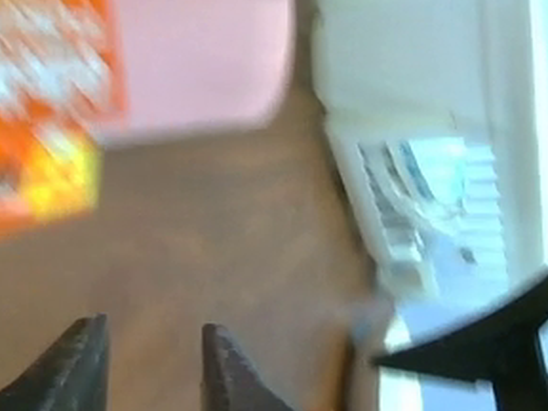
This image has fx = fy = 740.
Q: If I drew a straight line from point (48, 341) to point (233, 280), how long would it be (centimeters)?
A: 17.1 centimeters.
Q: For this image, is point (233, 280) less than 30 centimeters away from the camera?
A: No.
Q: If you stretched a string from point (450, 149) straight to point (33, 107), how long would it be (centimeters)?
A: 44.7 centimeters.
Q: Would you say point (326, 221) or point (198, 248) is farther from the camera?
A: Point (326, 221).
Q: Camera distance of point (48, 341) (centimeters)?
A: 25.1 centimeters.
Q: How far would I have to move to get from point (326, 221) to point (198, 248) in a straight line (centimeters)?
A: 24.7 centimeters.
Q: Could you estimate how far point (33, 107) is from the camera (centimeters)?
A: 16.8 centimeters.
